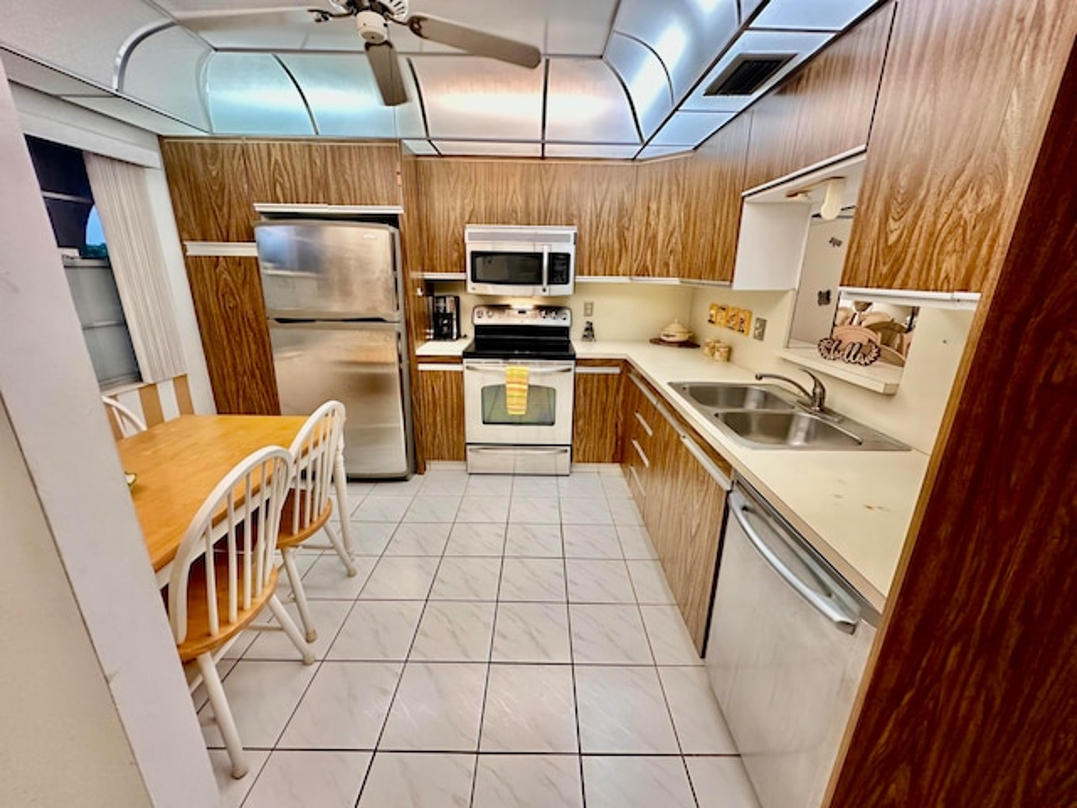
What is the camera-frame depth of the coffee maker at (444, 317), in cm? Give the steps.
Edges: (444, 294), (444, 340)
True span parallel to the image plane ≈ 36.0 cm
Span in the image = 340 - 294 = 46 px
Focal length ≈ 420 px
Depth = focal length × true span / span in the image = 420 × 36.0 / 46 = 328.7 cm
